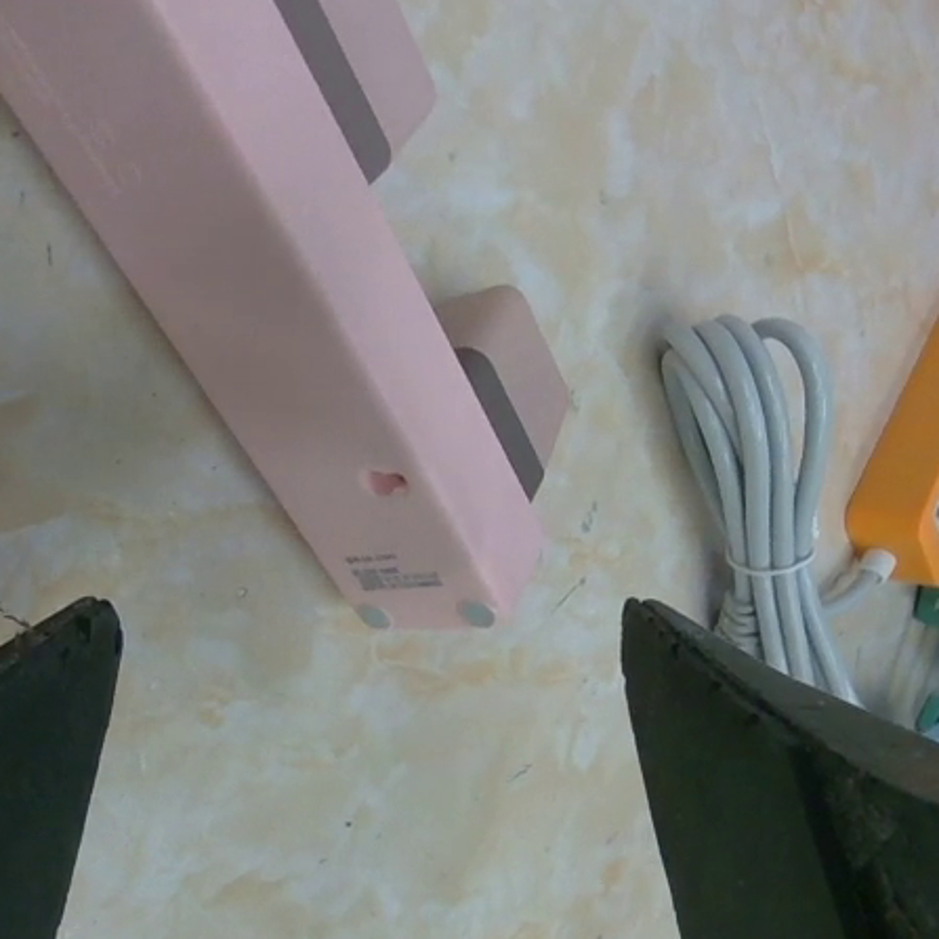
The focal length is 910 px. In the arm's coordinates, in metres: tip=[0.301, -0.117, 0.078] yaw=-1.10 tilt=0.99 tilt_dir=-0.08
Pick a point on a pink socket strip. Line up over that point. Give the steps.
Pink socket strip: pixel (150, 76)
Spot straight below the gripper: (180, 560)
Gap right in the picture ≈ -0.027 m
Gap up in the picture ≈ 0.086 m
Picture right, in the arm's axes = (cos(yaw), sin(yaw)) = (cos(-1.10), sin(-1.10)) = (0.454, -0.891)
Picture up, in the arm's axes = (-sin(yaw), cos(yaw)) = (0.891, 0.454)
Move = gap right * picture right + gap up * picture up = -0.027 * (0.454, -0.891) + 0.086 * (0.891, 0.454) = (0.064, 0.063) m
New position = tip + move = (0.301, -0.117) + (0.064, 0.063) = (0.365, -0.054) m
Distance to move = sqrt(0.064^2 + 0.063^2) = 0.090 m
Already lined up (within 0.02 m)? 0.090 >= 0.02, so no
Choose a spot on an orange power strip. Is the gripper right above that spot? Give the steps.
Orange power strip: pixel (916, 501)
Spot straight below the gripper: (180, 560)
Gap right in the picture ≈ 0.330 m
Gap up in the picture ≈ -0.001 m
Picture right, in the arm's axes = (cos(yaw), sin(yaw)) = (cos(-1.10), sin(-1.10)) = (0.454, -0.891)
Picture up, in the arm's axes = (-sin(yaw), cos(yaw)) = (0.891, 0.454)
Move = gap right * picture right + gap up * picture up = 0.330 * (0.454, -0.891) + (-0.001) * (0.891, 0.454) = (0.149, -0.294) m
New position = tip + move = (0.301, -0.117) + (0.149, -0.294) = (0.450, -0.411) m
Distance to move = sqrt(0.149^2 + (-0.294)^2) = 0.330 m
Lined up (within 0.02 m)? 0.330 >= 0.02, so no
